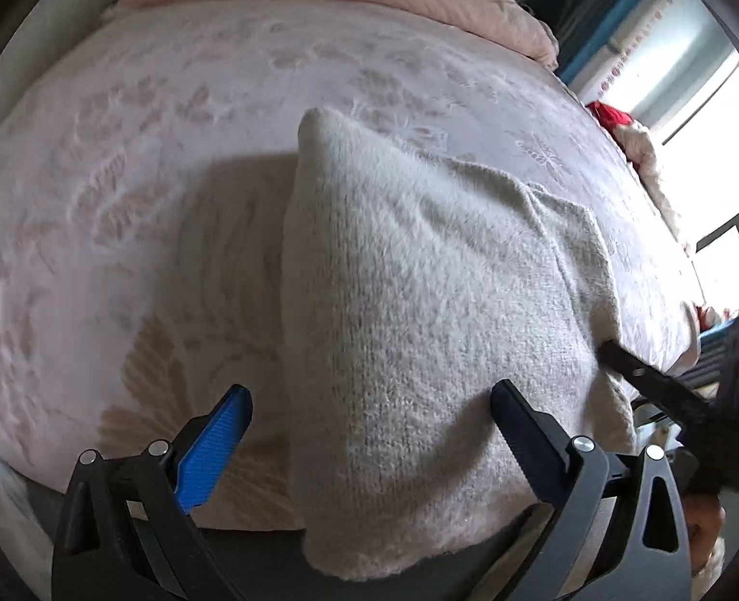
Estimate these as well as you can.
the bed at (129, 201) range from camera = 0.155 meters
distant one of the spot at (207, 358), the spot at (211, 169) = the spot at (211, 169)
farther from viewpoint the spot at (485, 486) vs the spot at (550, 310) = the spot at (550, 310)
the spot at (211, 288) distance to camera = 0.155 meters
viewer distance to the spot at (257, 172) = 0.193 meters
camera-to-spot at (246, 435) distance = 0.134 meters
